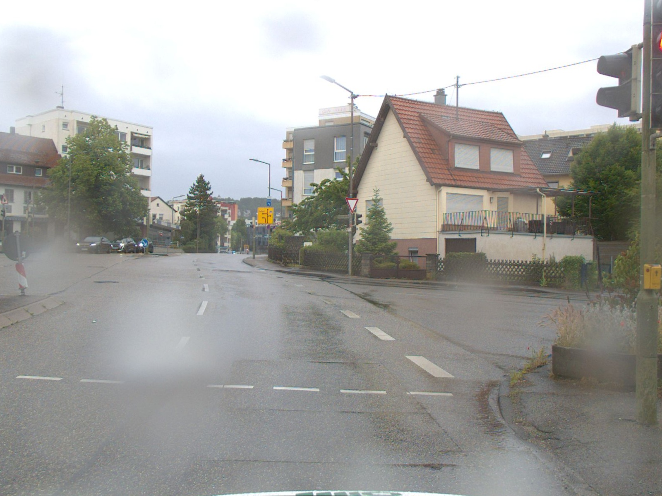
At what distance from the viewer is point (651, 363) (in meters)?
6.72

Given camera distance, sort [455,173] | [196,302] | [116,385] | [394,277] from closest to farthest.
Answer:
[116,385] < [196,302] < [394,277] < [455,173]

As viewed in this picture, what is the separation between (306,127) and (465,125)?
99.0 ft

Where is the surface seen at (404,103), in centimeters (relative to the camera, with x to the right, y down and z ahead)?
(395, -740, 3602)

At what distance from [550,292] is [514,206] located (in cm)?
1228

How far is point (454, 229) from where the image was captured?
33.2 meters

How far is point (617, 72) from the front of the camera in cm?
594

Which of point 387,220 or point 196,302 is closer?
point 196,302

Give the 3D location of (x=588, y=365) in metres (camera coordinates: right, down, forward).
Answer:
(2.72, 1.19, 7.14)

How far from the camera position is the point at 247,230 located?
62.0 meters

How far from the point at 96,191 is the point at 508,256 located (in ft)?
178

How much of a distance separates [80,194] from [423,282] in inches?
2026

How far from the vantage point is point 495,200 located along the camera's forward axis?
3464cm

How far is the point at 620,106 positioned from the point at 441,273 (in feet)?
75.8

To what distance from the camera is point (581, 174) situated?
135ft

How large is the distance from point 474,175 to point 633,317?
1071 inches

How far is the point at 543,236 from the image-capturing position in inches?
1262

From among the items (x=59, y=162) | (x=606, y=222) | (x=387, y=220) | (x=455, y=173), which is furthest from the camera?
(x=59, y=162)

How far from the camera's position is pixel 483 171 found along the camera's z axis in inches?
1376

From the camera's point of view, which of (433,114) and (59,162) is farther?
(59,162)

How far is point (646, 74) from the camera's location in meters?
5.79

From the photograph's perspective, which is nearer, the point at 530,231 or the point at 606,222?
the point at 530,231

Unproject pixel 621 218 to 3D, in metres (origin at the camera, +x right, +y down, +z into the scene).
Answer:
(17.07, -1.67, 39.71)
